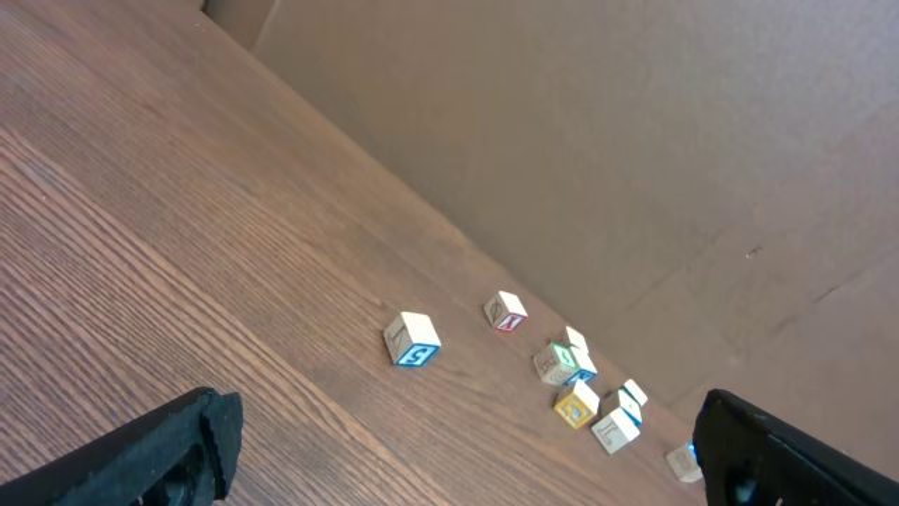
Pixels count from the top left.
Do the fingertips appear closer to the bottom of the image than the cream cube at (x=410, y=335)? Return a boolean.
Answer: True.
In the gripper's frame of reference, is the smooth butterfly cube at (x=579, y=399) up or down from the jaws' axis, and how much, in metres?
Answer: The gripper should go 0.251 m down.
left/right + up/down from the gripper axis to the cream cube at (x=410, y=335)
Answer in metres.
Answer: It's 0.031 m to the left and 0.136 m down in the gripper's frame.
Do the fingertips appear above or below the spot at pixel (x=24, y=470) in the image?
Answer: The fingertips appear above the spot at pixel (x=24, y=470) in the image.
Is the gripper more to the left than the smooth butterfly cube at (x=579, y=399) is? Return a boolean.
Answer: true
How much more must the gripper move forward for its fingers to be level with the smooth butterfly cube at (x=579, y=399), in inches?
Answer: Estimated 10.5 in.
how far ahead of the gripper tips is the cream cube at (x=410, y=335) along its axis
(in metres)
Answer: 0.214 m more.
